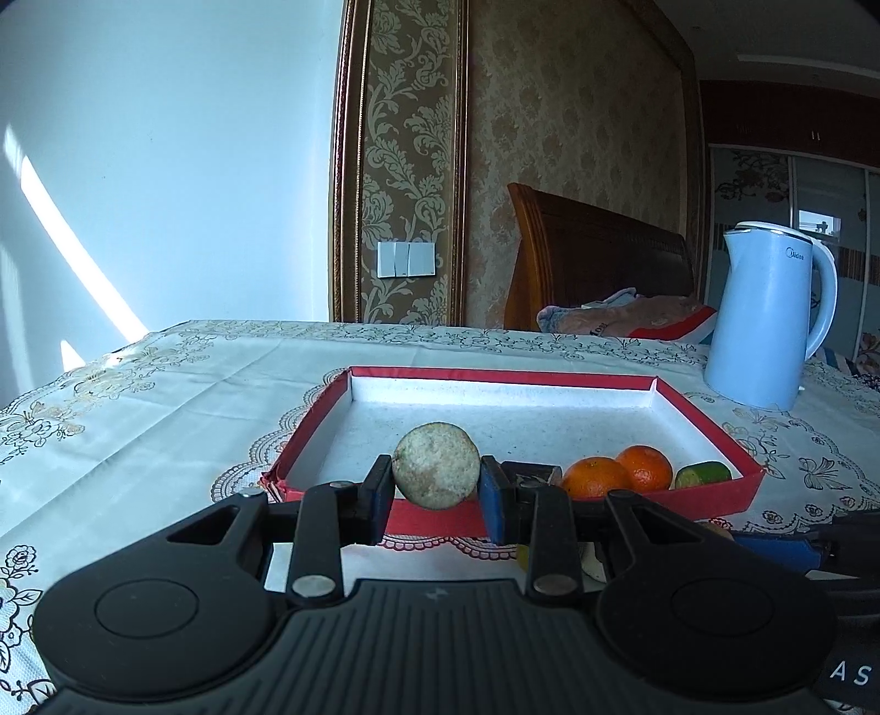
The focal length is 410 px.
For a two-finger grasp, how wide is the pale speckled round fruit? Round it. About 3 centimeters
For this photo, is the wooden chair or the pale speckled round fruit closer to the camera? The pale speckled round fruit
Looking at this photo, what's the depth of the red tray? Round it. About 21 centimeters
